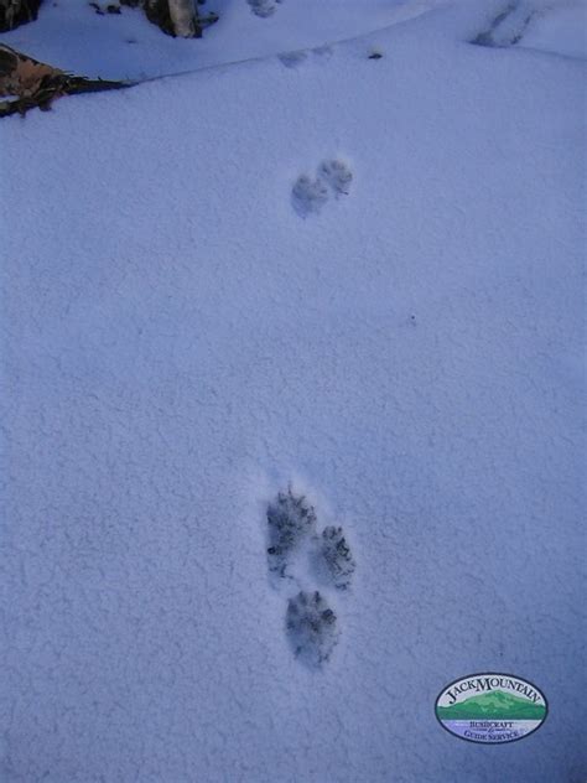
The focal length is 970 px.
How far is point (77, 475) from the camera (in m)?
0.757
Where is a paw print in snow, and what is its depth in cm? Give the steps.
Location: (287, 529)
Edge pixels: (276, 573), (296, 496)
Span in pixels = √((296 - 276)² + (573 - 496)²) = 80 px
Real span ≈ 6.1 cm
Distance = focal length × real span / span in pixels = 970 × 6.1 / 80 = 74.0 cm
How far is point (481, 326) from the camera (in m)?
0.841
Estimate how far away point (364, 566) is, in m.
0.733
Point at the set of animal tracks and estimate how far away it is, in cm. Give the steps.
Location: (307, 574)
Edge pixels: (290, 487), (321, 664)
Span in pixels = √((321 - 290)² + (664 - 487)²) = 180 px
Real span ≈ 13.7 cm
Distance = focal length × real span / span in pixels = 970 × 13.7 / 180 = 73.8 cm
